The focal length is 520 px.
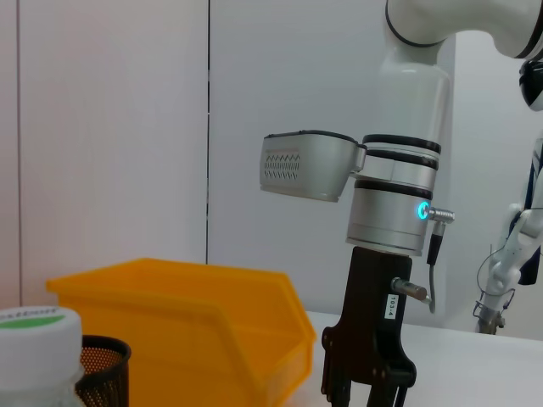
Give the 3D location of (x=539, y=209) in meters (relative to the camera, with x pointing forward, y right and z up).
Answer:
(1.741, 0.910, -0.014)

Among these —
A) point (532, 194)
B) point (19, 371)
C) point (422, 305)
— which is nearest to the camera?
point (19, 371)

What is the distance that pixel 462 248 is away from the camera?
2174 millimetres

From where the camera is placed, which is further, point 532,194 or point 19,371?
point 532,194

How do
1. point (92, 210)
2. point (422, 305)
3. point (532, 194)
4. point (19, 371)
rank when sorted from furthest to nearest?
point (532, 194), point (422, 305), point (92, 210), point (19, 371)

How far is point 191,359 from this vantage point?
416 mm

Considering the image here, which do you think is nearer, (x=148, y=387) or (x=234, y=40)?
(x=148, y=387)

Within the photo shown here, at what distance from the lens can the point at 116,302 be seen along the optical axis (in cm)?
43.9

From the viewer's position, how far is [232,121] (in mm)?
882

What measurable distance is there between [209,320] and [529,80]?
1854 mm

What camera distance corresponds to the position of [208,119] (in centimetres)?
89.8

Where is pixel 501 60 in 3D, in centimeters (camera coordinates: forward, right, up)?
(207.5, 93.3, 57.8)

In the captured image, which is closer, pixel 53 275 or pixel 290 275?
pixel 53 275

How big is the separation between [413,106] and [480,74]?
1.94 metres

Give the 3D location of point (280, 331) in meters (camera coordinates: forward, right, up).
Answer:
(0.514, 0.014, -0.126)

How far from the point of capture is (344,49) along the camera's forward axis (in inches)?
31.97

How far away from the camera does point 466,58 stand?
6.976 ft

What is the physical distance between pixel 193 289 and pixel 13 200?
0.20 m

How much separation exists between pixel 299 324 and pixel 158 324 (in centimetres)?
14.7

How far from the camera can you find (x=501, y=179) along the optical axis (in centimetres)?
209.5

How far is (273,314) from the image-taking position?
51.7 centimetres

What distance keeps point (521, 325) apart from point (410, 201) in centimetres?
215.6

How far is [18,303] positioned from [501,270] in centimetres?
168.6
